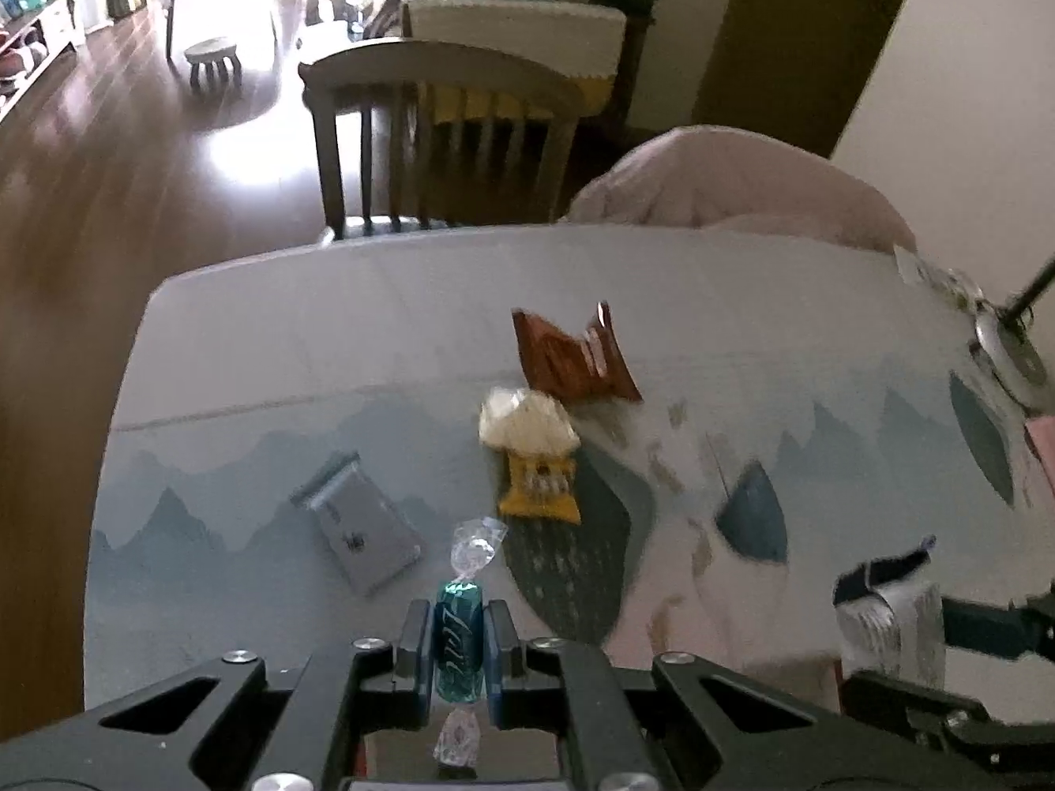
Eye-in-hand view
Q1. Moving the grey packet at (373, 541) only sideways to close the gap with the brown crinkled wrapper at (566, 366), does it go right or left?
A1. right

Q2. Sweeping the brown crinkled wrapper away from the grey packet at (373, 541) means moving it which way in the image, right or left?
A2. right

